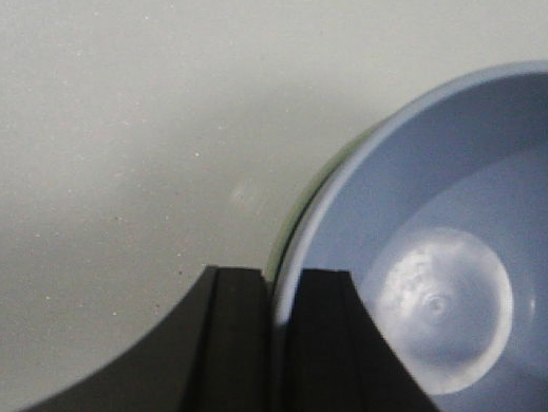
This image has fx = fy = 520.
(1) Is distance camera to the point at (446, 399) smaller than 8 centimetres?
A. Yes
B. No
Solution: B
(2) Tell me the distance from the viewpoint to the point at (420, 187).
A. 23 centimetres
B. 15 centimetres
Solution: B
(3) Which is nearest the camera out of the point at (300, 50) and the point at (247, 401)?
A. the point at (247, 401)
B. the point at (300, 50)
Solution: A
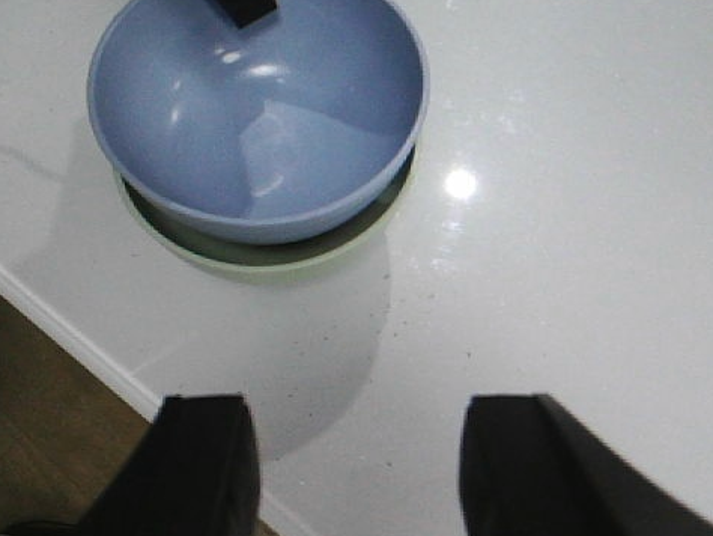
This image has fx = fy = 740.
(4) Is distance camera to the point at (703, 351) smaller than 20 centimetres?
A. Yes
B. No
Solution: B
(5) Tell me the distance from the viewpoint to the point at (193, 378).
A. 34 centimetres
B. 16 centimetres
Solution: A
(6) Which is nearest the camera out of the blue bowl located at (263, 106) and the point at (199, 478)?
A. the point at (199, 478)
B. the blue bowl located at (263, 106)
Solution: A
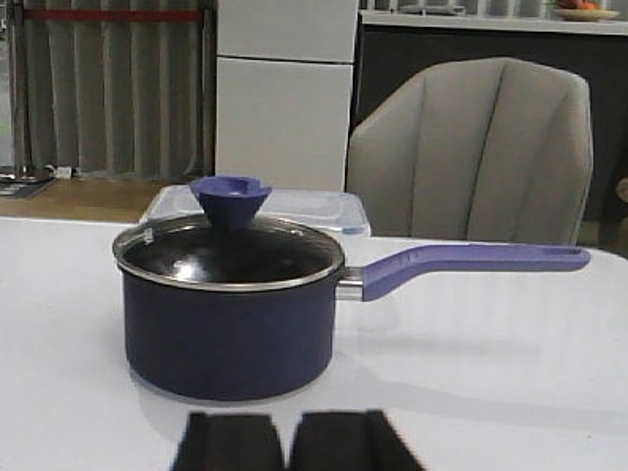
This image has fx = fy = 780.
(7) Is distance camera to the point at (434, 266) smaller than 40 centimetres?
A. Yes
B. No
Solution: B
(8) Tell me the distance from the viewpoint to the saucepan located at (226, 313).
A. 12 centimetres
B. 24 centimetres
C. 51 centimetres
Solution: C
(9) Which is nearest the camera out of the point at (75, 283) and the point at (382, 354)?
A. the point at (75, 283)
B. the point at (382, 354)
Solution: B
